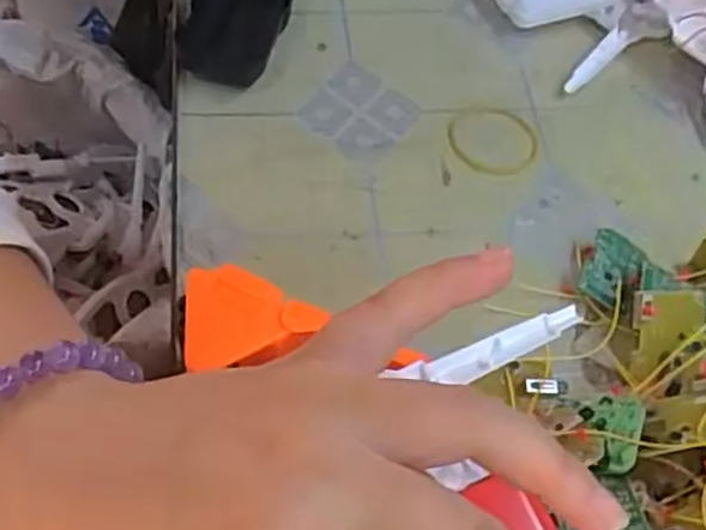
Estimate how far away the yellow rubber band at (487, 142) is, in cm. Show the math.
Endpoints: (447, 142), (539, 142)
True size ≈ 5.0 cm
Apparent size = 539 − 447 = 92 px
Focal length ≈ 820 px
Distance = focal length × true size / apparent size = 820 × 5.0 / 92 = 44.6 cm
